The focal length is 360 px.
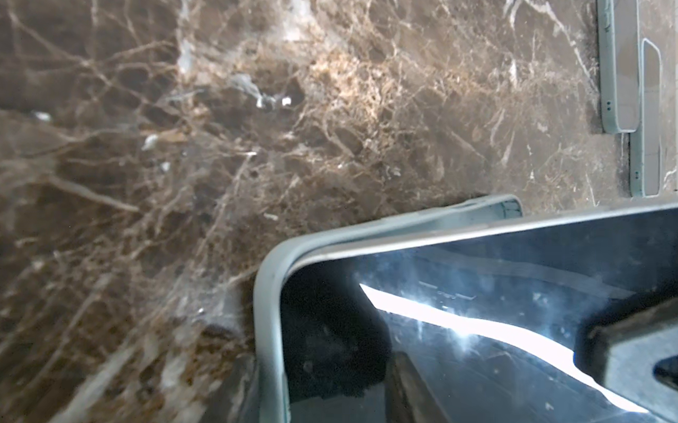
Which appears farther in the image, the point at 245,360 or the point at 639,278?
the point at 639,278

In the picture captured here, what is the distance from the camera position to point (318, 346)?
0.321 feet

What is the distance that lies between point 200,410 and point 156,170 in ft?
0.190

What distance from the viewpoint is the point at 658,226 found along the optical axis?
0.116 meters

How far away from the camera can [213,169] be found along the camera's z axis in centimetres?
9.1

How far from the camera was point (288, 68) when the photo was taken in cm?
10.4

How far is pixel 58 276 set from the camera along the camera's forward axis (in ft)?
0.235

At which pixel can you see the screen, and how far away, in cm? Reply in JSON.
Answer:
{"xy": [504, 295], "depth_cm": 10.9}

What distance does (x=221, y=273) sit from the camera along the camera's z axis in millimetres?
95

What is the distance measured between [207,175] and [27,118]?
3.8 centimetres

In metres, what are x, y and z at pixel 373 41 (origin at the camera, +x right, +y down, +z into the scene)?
(0.013, -0.059, 0.126)

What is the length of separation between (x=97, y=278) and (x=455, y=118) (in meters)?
0.148

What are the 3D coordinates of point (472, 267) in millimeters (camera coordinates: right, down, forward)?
(38, 14, 105)

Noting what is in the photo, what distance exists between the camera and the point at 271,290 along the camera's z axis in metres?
0.095

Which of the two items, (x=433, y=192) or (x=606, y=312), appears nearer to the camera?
(x=606, y=312)

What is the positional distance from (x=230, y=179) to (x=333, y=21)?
61 mm

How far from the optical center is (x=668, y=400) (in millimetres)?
115

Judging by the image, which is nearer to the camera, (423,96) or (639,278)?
(639,278)
